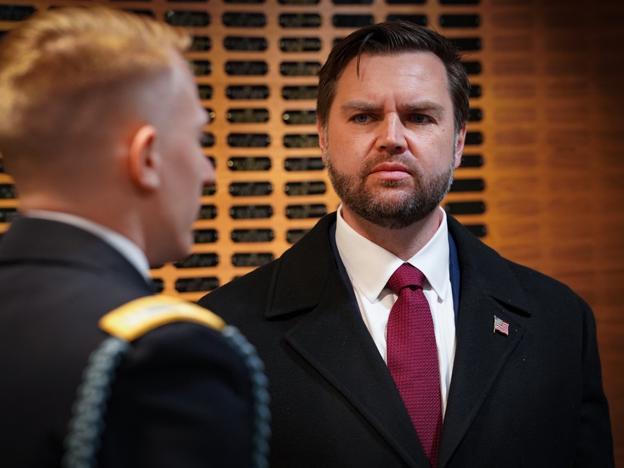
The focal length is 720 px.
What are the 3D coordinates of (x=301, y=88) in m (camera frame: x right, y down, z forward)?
(-0.05, -0.72, 3.51)

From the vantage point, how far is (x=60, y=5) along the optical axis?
11.0 ft

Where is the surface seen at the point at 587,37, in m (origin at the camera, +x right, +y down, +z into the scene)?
(1.40, -1.00, 3.62)

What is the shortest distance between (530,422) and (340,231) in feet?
2.39

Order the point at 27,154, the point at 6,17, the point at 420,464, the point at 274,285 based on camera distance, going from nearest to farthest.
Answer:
the point at 27,154, the point at 420,464, the point at 274,285, the point at 6,17

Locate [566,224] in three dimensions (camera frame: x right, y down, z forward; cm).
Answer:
(129, -5, 363)

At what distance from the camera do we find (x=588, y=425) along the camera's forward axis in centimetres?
199

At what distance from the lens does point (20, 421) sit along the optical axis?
80cm

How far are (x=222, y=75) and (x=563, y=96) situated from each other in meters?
1.72

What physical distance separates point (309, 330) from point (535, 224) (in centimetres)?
209

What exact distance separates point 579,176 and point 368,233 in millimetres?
2019

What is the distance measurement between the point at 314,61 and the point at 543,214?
139 cm

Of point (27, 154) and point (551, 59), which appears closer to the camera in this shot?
point (27, 154)

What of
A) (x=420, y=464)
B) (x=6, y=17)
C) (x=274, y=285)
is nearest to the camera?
(x=420, y=464)

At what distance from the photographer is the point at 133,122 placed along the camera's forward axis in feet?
3.05

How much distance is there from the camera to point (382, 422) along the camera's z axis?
173 cm

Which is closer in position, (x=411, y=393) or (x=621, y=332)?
(x=411, y=393)

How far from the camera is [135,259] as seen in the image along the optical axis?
970 mm

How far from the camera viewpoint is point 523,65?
3.63m

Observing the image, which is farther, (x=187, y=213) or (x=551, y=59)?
(x=551, y=59)

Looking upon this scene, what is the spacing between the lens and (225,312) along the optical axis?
6.54 feet

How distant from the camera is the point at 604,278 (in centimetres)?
364

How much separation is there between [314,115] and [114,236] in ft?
8.75
